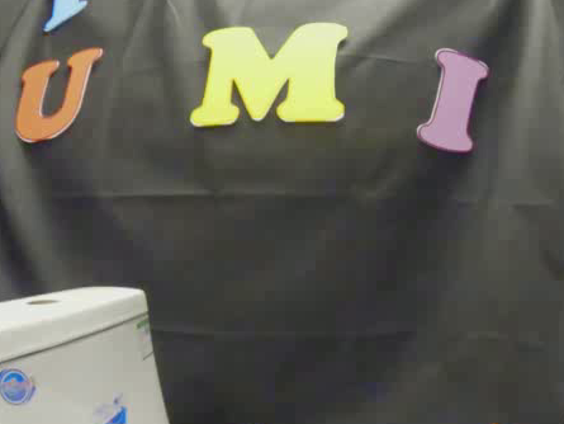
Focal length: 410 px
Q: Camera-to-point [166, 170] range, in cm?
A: 86.7 centimeters.
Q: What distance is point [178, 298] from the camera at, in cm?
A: 87.2 centimeters.
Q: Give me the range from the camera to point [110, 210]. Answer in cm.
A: 86.7 centimeters.
